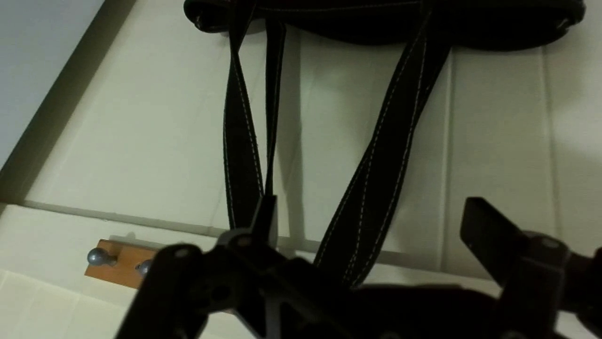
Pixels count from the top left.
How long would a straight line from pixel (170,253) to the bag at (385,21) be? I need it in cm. approximately 34.4 centimeters
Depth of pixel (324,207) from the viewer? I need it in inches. approximately 14.4 inches
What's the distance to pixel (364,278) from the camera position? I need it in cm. approximately 28.5 centimeters
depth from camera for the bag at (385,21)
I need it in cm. approximately 36.7 centimeters
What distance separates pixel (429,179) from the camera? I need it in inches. approximately 13.1 inches
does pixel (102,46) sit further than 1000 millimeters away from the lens no
